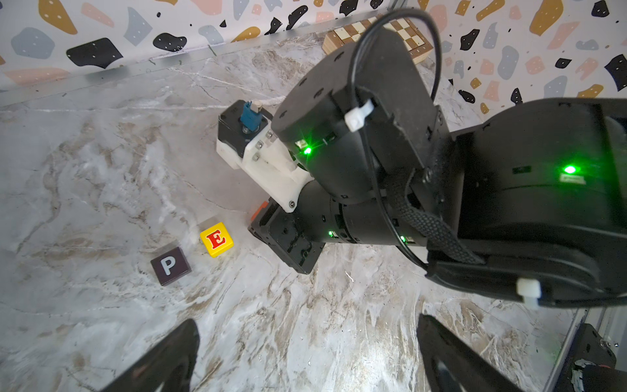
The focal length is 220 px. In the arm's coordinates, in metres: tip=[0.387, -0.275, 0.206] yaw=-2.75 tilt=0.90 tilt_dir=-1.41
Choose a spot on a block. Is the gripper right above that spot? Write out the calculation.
Block: pixel (216, 238)
Where the gripper would land: (266, 313)
Offset right in the image ≈ -0.065 m
Offset up in the image ≈ 0.075 m
Image right, in the arm's axes = (cos(yaw), sin(yaw)) = (cos(-2.75), sin(-2.75)) = (-0.924, -0.382)
Image up, in the arm's axes = (-sin(yaw), cos(yaw)) = (0.382, -0.924)
Move = offset right × image right + offset up × image up = -0.065 × (-0.924, -0.382) + 0.075 × (0.382, -0.924) = (0.089, -0.044) m
Target = tip + move = (0.387, -0.275) + (0.089, -0.044) = (0.476, -0.319) m
Length of the move = √(0.089² + (-0.044)²) = 0.099 m
Lined up (within 0.02 m)? 0.099 ≥ 0.02, so no
